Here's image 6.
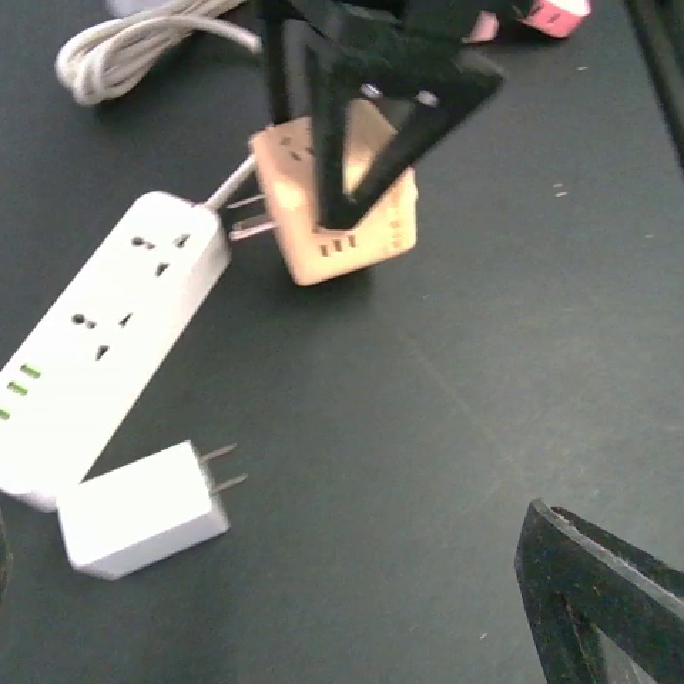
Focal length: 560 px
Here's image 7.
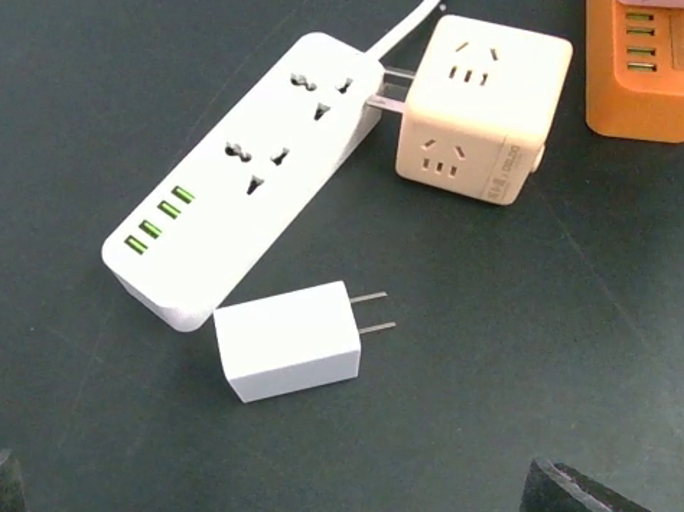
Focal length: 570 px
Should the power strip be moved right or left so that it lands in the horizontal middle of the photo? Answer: right
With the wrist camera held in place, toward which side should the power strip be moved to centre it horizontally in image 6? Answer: right
